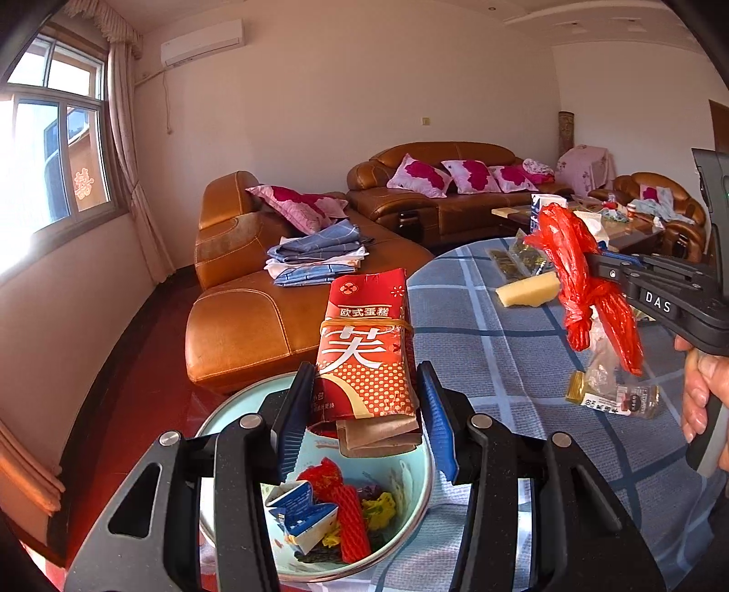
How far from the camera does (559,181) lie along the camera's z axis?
8.188 feet

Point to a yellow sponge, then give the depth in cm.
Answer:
(529, 289), 31.9 cm

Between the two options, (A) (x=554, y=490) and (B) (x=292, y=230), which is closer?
(A) (x=554, y=490)

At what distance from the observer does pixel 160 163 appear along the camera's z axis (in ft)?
5.940

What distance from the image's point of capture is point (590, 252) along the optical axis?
0.164 m

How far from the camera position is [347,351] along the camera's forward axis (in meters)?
0.115

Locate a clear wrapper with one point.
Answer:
(611,387)

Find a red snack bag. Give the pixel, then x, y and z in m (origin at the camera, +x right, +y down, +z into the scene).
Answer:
(367, 351), at (0.001, 0.021, 0.114)

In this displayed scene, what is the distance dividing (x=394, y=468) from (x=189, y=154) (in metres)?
2.712

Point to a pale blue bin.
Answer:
(410, 483)

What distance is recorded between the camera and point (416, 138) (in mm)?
2496

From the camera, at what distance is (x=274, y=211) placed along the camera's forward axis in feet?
4.603

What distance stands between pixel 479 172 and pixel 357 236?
5.852 ft

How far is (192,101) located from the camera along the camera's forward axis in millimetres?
1677

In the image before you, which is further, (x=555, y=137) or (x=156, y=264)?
(x=555, y=137)

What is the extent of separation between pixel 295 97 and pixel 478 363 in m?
2.669

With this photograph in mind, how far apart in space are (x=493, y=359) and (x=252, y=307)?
79.5 cm

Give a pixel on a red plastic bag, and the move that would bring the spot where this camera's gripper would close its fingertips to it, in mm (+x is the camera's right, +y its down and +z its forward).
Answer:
(588, 283), offset (159, -46, 23)

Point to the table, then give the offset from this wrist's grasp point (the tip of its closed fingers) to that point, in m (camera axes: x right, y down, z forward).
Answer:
(501,355), offset (0.139, 0.023, 0.129)

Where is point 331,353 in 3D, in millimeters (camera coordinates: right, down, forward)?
(-14, 23, 115)

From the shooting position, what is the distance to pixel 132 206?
64.20 inches

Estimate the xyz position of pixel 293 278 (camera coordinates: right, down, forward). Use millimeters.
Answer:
(-244, -68, 934)

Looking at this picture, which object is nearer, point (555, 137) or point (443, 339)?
point (443, 339)
